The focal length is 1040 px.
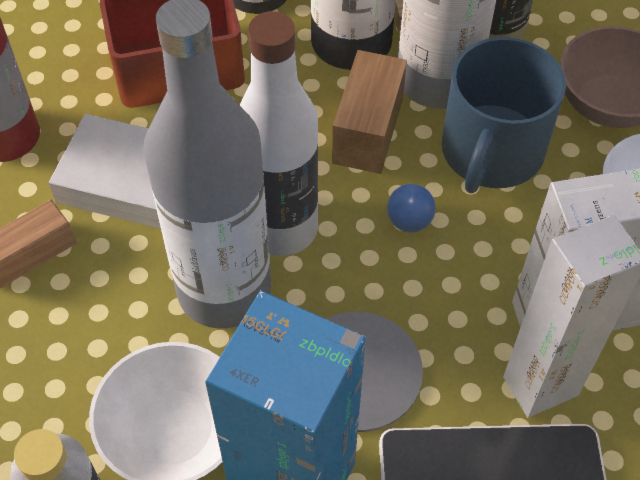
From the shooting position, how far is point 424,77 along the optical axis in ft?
2.97

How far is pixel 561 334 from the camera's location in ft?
2.18

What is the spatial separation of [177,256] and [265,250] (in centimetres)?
6.7

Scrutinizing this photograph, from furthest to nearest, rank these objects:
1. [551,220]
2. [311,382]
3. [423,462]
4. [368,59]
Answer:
[368,59]
[423,462]
[551,220]
[311,382]

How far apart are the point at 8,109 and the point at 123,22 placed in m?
0.15

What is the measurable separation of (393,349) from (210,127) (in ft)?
0.84

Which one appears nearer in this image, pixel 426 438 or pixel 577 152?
pixel 426 438

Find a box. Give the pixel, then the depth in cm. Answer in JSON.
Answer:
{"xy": [572, 313], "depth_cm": 63.7}

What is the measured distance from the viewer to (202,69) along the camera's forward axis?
60.0 cm

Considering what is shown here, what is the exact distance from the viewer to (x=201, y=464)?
0.74 metres

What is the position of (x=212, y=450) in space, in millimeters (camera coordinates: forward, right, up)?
(750, -77, -151)

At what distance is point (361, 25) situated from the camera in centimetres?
90.9

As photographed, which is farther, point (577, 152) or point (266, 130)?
point (577, 152)

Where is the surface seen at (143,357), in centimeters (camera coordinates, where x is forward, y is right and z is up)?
(77.1, -13.0, -8.7)

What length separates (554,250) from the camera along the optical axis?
0.63 m

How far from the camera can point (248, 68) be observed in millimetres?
958

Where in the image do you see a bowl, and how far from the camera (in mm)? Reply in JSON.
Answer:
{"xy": [157, 414], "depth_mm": 771}

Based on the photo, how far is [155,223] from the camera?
85.8 centimetres

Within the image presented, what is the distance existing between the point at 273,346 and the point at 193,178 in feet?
0.43
